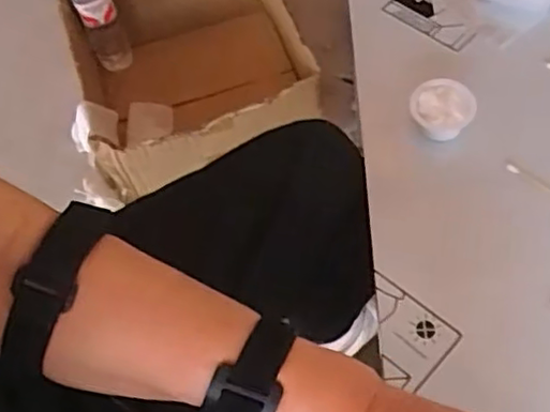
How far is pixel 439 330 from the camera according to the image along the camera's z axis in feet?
1.581

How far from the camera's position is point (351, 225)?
52.9 centimetres

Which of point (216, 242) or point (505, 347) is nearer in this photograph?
point (505, 347)

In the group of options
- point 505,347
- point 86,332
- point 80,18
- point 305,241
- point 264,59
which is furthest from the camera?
point 264,59

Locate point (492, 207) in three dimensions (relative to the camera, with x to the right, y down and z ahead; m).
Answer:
(0.173, 0.001, 0.525)

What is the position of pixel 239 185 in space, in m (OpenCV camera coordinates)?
(-0.027, -0.016, 0.540)

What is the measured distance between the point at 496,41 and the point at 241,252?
0.305 metres

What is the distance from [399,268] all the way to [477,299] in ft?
0.206

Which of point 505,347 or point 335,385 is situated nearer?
point 335,385

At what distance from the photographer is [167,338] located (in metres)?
0.335

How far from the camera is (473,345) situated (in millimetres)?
475

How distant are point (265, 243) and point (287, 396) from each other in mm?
202

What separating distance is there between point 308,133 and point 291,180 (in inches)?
1.78

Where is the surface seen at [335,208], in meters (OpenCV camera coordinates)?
(0.048, 0.002, 0.535)

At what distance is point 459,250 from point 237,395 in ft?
0.800

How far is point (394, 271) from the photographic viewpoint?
50.8 centimetres

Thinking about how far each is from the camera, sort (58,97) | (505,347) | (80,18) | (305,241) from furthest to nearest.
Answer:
1. (58,97)
2. (80,18)
3. (305,241)
4. (505,347)

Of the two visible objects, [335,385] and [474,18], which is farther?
[474,18]

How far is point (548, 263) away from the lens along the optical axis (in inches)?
19.34

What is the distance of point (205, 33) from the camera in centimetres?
133.0

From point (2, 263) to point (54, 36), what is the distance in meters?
1.235

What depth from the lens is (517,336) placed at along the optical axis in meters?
0.471

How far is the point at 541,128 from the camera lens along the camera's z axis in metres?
0.554
